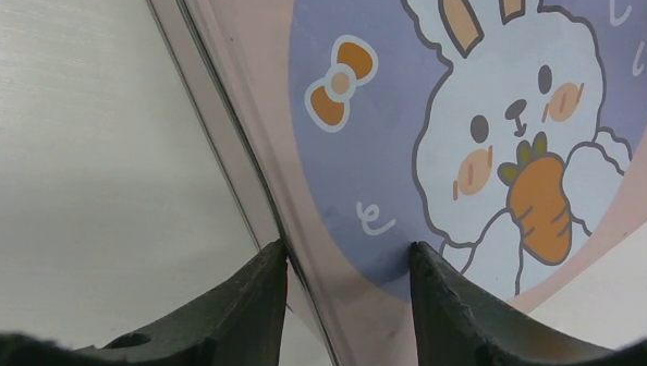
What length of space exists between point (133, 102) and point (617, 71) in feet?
0.57

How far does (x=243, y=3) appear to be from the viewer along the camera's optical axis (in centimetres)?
10.1

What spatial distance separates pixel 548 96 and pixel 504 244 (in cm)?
5.3

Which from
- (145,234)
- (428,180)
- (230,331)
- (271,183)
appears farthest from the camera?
(145,234)

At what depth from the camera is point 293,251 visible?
12.4 cm

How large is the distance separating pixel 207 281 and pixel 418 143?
0.338 ft

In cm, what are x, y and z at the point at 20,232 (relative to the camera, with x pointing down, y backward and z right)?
(1.6, -15.1, -9.4)

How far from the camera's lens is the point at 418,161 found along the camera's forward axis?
0.13m

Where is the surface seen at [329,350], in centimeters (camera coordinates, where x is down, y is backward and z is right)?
(5.0, -14.0, 0.2)

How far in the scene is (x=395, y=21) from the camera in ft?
0.39

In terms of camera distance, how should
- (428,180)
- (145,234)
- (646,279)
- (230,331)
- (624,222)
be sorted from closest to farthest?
(230,331), (428,180), (145,234), (624,222), (646,279)

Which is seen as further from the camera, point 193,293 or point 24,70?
point 193,293

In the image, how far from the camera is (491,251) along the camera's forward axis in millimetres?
159

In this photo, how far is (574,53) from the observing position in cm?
15.8

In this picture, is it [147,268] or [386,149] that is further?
[147,268]

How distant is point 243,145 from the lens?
0.11 m

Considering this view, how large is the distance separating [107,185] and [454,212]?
113 mm

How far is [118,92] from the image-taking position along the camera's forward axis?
0.498 feet

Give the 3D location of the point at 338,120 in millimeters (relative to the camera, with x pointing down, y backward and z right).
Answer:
(-15, -118, 4)

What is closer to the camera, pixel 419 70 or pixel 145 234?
pixel 419 70

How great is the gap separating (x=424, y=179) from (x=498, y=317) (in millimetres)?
59

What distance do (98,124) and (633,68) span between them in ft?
0.63

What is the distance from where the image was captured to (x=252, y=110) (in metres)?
0.11
